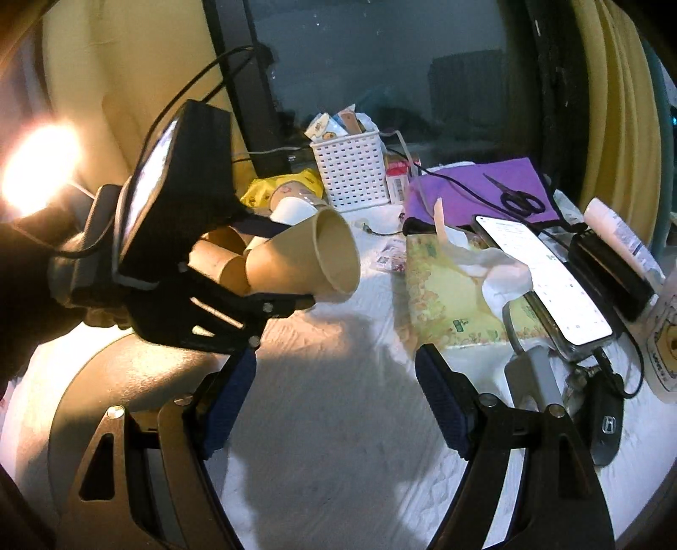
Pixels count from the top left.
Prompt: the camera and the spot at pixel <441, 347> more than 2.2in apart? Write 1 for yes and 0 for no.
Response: 1

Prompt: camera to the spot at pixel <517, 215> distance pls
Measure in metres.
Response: ~0.240m

